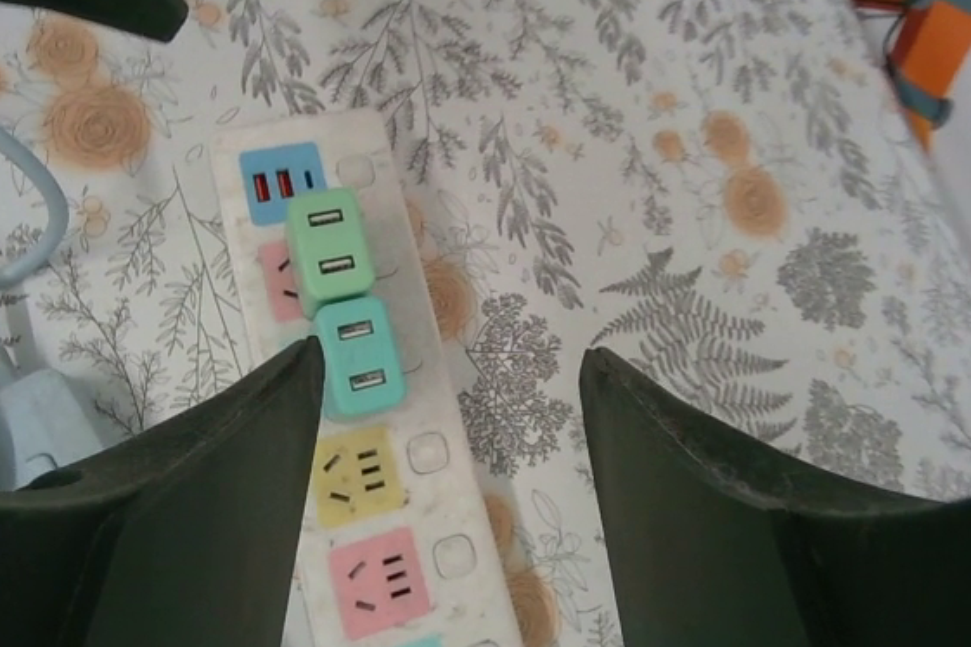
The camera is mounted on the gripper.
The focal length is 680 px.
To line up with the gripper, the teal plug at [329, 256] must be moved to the right in this image.
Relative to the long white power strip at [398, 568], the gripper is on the right.
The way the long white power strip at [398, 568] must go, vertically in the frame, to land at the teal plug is up.
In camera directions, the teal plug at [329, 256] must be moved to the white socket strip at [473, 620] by 5 centimeters to the right, 14 centimeters down and 2 centimeters forward.
